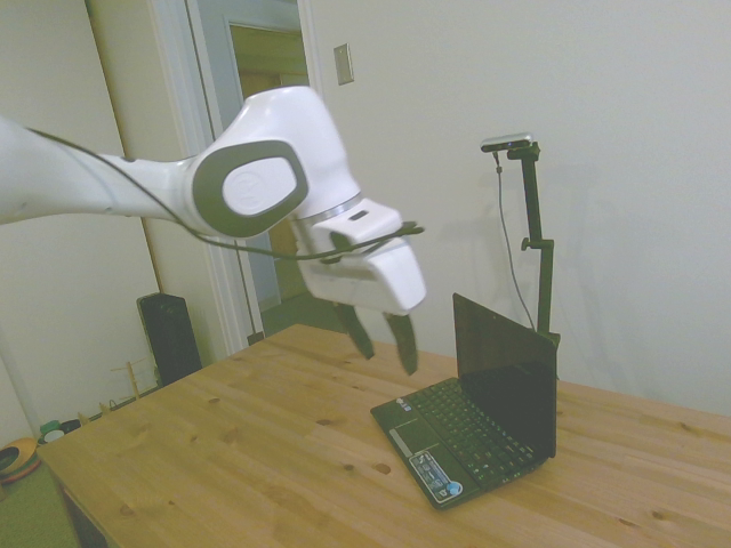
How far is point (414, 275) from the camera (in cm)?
46.2
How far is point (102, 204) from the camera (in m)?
0.453
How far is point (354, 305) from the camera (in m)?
0.590
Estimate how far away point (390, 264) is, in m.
0.447
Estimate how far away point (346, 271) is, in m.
0.517
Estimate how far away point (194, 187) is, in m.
0.405
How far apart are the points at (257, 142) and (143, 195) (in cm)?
15.3
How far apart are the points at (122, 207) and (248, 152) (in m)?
0.164
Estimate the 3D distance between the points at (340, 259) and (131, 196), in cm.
23.0
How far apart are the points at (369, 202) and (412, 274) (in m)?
0.097
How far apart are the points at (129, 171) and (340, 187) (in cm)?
22.1
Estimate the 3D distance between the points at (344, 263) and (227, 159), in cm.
17.4
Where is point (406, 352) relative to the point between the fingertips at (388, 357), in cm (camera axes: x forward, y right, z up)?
-5.3, 1.7, 1.7
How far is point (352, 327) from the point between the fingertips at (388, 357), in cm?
6.2
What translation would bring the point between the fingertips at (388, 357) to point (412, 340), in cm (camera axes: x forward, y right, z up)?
-4.9, 2.6, 3.0
